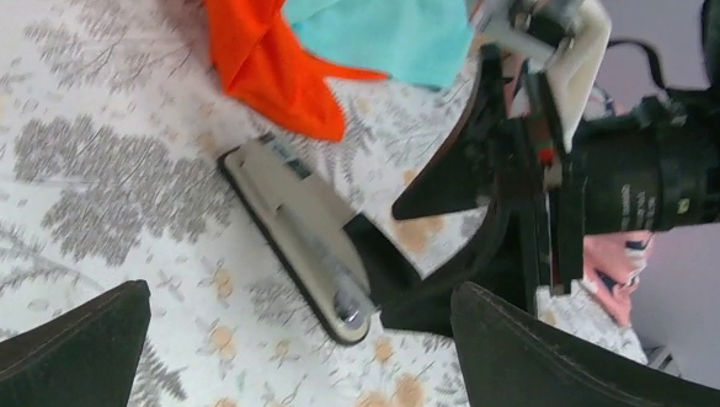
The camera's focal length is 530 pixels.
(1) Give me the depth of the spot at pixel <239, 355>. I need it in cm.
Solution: 30cm
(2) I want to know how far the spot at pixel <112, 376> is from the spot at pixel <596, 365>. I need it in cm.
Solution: 10cm
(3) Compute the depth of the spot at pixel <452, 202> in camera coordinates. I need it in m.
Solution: 0.35m
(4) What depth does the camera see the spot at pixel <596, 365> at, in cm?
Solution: 9cm
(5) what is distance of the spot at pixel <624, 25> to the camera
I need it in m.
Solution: 0.75m
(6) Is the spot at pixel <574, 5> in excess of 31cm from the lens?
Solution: no
